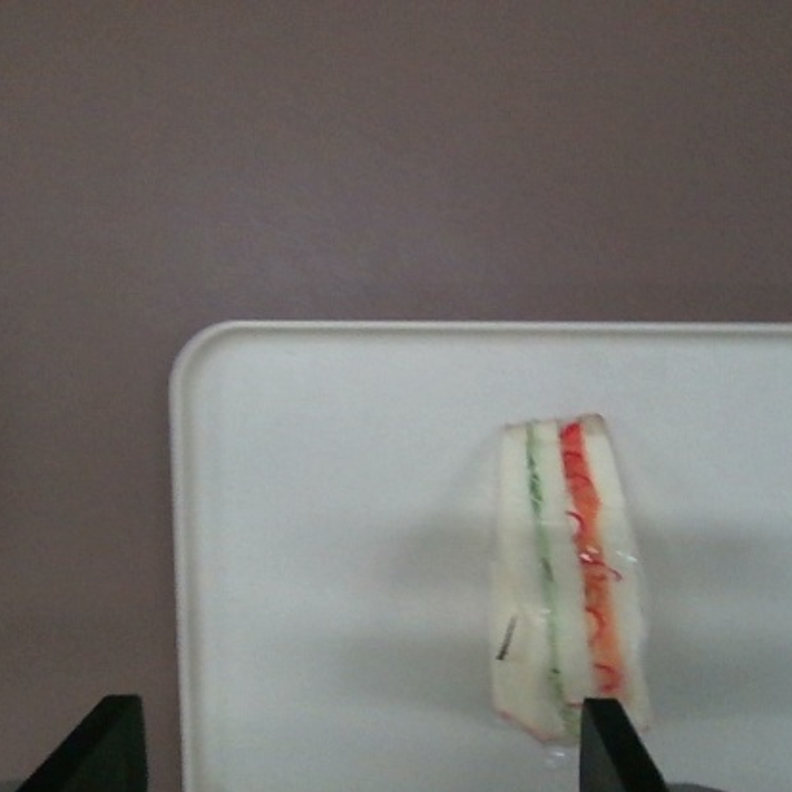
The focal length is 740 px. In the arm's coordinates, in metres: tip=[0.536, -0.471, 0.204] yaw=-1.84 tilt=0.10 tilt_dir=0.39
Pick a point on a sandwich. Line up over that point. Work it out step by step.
Sandwich: pixel (571, 571)
Going straight down, the gripper lands at: (422, 541)
Error right in the picture ≈ 0.067 m
Error up in the picture ≈ -0.004 m
Picture right, in the arm's axes = (cos(yaw), sin(yaw)) = (cos(-1.84), sin(-1.84)) = (-0.266, -0.964)
Picture up, in the arm's axes = (-sin(yaw), cos(yaw)) = (0.964, -0.266)
Move = error right × picture right + error up × picture up = 0.067 × (-0.266, -0.964) + (-0.004) × (0.964, -0.266) = (-0.022, -0.064) m
Goal = tip + move = (0.536, -0.471) + (-0.022, -0.064) = (0.514, -0.535) m
Length of the move = √((-0.022)² + (-0.064)²) = 0.068 m
Lined up to begin with (within 0.02 m)? 0.068 ≥ 0.02, so no
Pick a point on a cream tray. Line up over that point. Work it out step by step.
Cream tray: pixel (324, 574)
Going straight down, the gripper lands at: (422, 541)
Error right in the picture ≈ -0.048 m
Error up in the picture ≈ -0.016 m
Picture right, in the arm's axes = (cos(yaw), sin(yaw)) = (cos(-1.84), sin(-1.84)) = (-0.266, -0.964)
Picture up, in the arm's axes = (-sin(yaw), cos(yaw)) = (0.964, -0.266)
Move = error right × picture right + error up × picture up = -0.048 × (-0.266, -0.964) + (-0.016) × (0.964, -0.266) = (-0.003, 0.051) m
Goal = tip + move = (0.536, -0.471) + (-0.003, 0.051) = (0.533, -0.420) m
Length of the move = √((-0.003)² + 0.051²) = 0.051 m
Lined up to begin with (within 0.02 m)? 0.051 ≥ 0.02, so no
